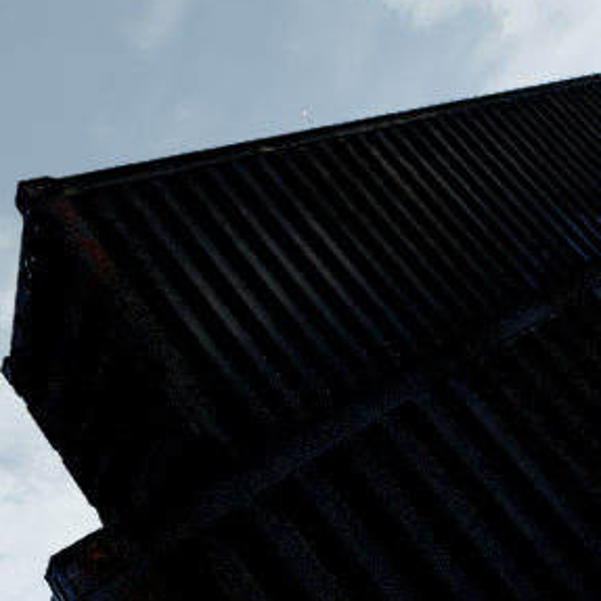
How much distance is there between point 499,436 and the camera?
141 inches

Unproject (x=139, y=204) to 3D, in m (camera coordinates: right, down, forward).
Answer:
(-1.33, -0.73, 5.68)

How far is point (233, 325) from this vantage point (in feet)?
17.2

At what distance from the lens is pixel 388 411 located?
11.0 ft

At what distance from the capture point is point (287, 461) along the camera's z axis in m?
2.91

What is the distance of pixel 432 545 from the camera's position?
294cm

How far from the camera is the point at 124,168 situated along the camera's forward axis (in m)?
5.86

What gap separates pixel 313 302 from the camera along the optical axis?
228 inches

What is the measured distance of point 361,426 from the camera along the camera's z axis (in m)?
3.21

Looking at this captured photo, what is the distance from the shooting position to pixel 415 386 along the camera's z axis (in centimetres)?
354

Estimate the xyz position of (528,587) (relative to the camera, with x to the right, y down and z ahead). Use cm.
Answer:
(108, 137, 301)

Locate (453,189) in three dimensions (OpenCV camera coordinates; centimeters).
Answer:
(169, -114, 789)

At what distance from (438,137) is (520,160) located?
1263 millimetres
